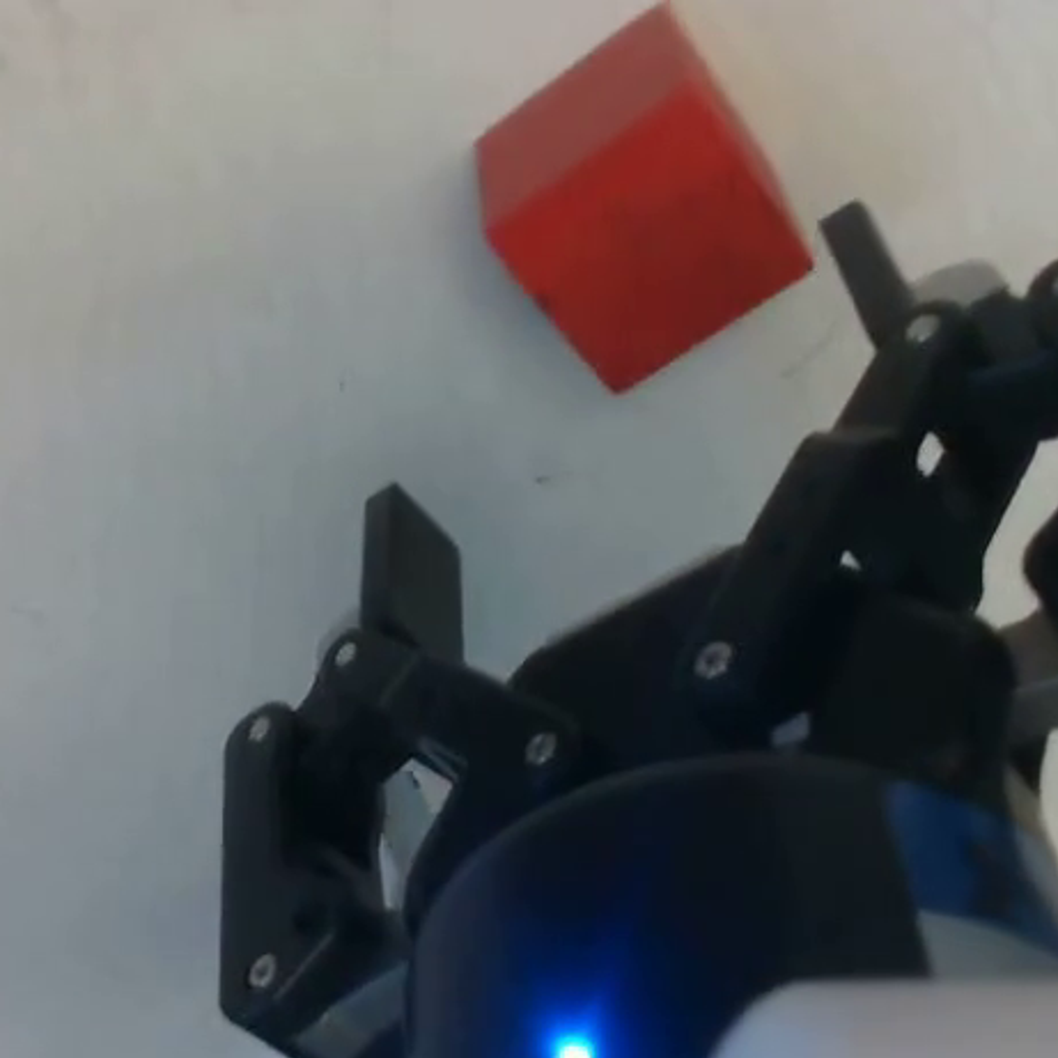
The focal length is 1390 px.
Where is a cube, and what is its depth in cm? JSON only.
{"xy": [643, 196], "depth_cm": 27.0}
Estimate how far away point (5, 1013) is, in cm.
51.7
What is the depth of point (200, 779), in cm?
44.0
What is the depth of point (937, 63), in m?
0.305
